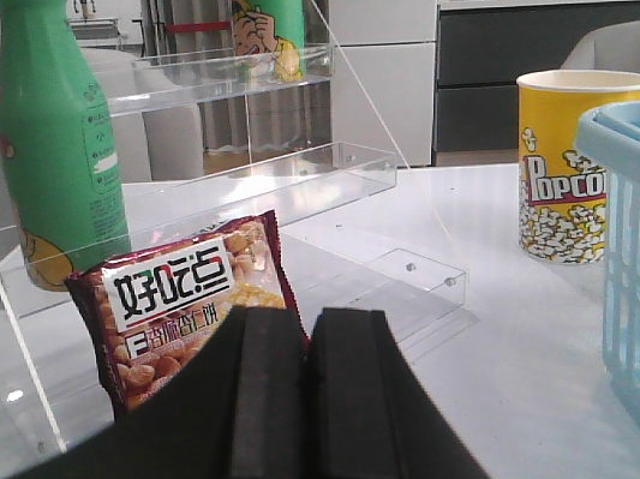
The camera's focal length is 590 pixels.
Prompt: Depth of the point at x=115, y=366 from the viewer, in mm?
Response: 338 mm, roughly.

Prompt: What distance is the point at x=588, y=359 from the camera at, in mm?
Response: Estimated at 454 mm.

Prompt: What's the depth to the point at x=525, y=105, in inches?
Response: The camera is 22.4 in from the point at x=525, y=105.

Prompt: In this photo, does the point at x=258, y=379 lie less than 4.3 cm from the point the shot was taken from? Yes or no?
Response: No.

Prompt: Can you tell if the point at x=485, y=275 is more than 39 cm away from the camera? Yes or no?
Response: Yes.

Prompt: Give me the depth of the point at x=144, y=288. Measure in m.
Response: I'd say 0.346 m.

